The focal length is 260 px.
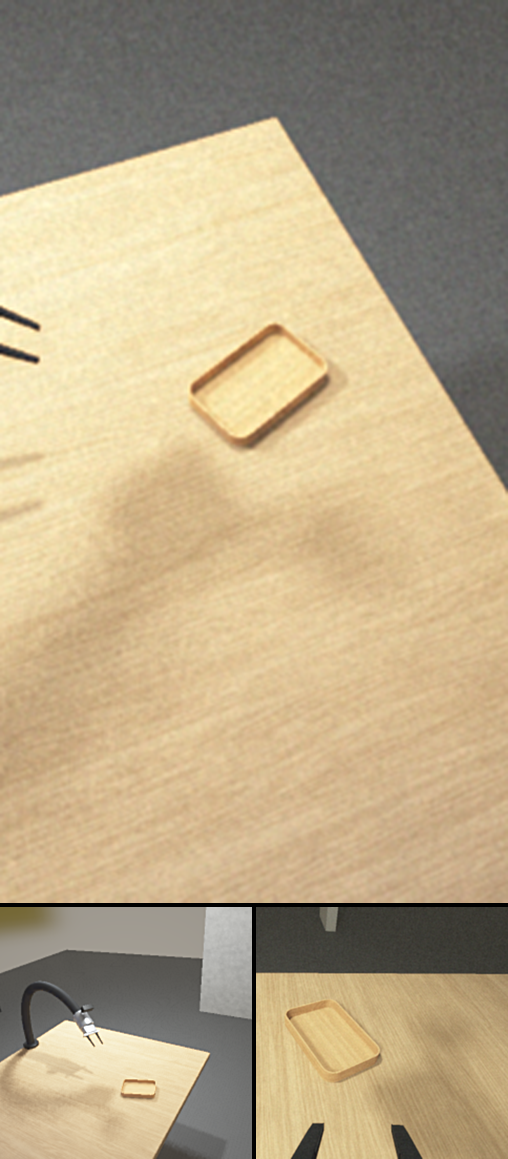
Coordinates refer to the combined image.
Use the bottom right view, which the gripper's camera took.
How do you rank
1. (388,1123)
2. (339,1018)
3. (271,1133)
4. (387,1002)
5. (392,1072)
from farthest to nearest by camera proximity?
(387,1002) → (339,1018) → (392,1072) → (388,1123) → (271,1133)

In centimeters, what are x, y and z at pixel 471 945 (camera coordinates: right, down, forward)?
(86.0, -84.8, 268.3)

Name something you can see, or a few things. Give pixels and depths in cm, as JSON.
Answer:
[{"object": "tray", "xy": [331, 1039], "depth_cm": 41.0}]

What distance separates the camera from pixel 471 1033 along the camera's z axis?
509mm

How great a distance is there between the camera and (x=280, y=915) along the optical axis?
229.8cm

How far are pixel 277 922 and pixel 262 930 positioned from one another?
0.217 meters

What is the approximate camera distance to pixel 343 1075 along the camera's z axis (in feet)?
1.178

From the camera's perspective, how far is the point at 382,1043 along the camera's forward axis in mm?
435

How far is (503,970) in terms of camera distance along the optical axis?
2.392m

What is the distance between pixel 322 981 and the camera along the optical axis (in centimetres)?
52.8

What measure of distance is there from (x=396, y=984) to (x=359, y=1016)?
0.501 feet

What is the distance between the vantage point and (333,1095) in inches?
13.44

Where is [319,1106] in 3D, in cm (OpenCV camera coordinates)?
(-7.9, 9.3, 32.4)

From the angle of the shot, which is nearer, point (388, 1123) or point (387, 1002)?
point (388, 1123)

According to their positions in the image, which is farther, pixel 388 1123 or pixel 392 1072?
pixel 392 1072

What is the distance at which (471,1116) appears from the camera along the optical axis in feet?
1.219

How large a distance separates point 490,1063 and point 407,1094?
0.172 metres

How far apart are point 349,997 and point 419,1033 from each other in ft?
0.491
